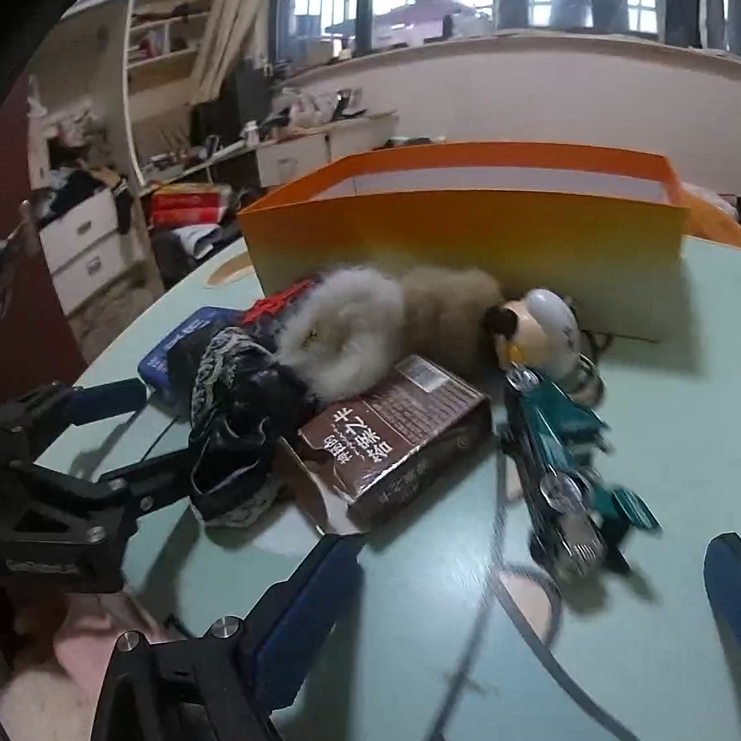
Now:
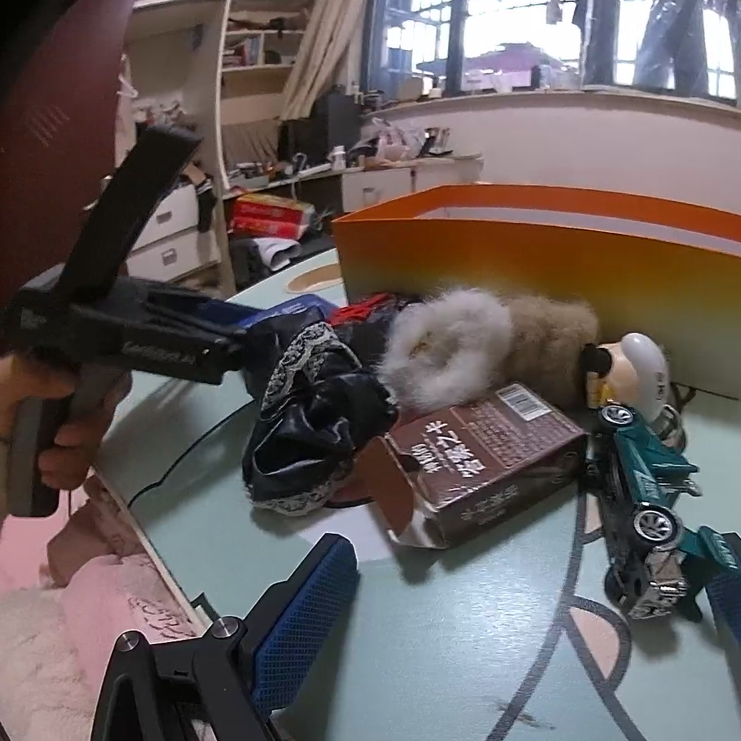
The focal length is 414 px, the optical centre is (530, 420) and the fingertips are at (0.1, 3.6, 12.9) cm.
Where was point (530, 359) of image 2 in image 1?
[427, 332]
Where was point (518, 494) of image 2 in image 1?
[429, 467]
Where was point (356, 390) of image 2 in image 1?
[269, 388]
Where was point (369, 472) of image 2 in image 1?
[286, 472]
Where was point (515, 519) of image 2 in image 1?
[432, 489]
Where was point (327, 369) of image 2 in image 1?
[242, 373]
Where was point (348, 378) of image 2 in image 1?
[259, 378]
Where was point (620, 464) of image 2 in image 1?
[528, 429]
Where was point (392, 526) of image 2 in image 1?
[317, 520]
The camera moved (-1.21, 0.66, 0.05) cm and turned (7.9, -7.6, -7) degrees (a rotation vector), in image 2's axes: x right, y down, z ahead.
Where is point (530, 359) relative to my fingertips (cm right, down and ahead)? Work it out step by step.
Same point in image 1: (427, 332)
Lens distortion: too large to triangulate
Estimated depth ≈ 14.4 cm
Right of the camera = (x - centre x) · depth / focal length = (530 - 530) · 14.4 / 414 = 0.0 cm
Down from the camera = (y - centre y) · depth / focal length = (359 - 420) · 14.4 / 414 = -2.1 cm
Offset = (right, down, depth) - fingertips = (0.0, -2.1, 14.4) - (0.1, 3.6, 12.9) = (-0.1, -5.7, 1.5) cm
Between the fingers? no
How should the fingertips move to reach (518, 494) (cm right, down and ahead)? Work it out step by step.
Same point in image 1: (429, 467)
Lens distortion: small
Without the rotation = (429, 467) rotated by (-7.9, 7.6, 7) degrees = (476, 515)
Parallax in x = 476 - 518 = -42 px
Pixels from centre = 476 - 530 = -54 px
Depth = (focal length · move right - pixels from centre · move ahead) / parallax = (414 · (-1.21) - (-54) · 0.05) / (-42) = (-500.94 - (-2.7)) / (-42) = -498.24 / (-42) = 11.9 cm
Right of the camera = (x - centre x) · depth / focal length = (518 - 530) · 11.9 / 414 = -0.3 cm
Down from the camera = (y - centre y) · depth / focal length = (494 - 420) · 11.9 / 414 = 2.1 cm
Offset = (right, down, depth) - fingertips = (-0.3, 2.1, 11.9) - (0.1, 3.6, 12.9) = (-0.4, -1.5, -1.0) cm
Between the fingers? maybe
